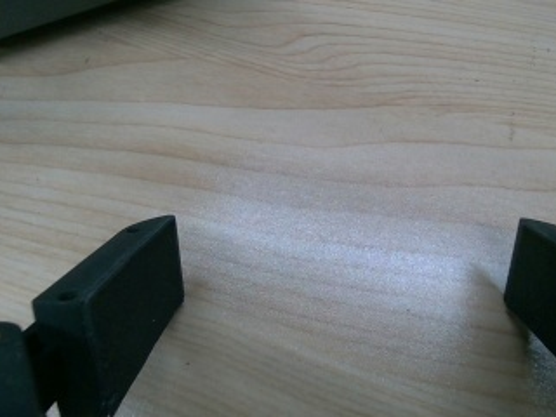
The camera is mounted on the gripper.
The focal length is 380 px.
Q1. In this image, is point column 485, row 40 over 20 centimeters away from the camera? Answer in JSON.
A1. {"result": false}

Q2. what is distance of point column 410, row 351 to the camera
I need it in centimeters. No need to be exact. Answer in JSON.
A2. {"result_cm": 6}

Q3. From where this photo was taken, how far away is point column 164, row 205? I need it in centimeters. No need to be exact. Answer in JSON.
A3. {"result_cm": 7}

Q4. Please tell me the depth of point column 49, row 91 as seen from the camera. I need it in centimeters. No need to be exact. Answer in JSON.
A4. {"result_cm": 9}

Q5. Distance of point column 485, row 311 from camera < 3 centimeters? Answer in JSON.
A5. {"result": false}

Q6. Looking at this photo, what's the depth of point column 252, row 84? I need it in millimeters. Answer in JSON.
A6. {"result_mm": 85}

